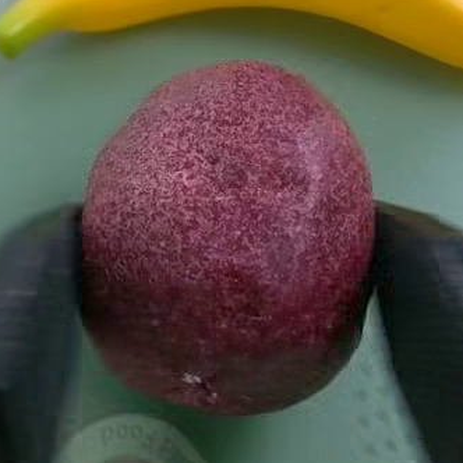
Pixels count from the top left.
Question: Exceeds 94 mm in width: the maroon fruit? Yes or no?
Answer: no

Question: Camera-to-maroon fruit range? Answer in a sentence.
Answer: The maroon fruit sits about 82 mm away.

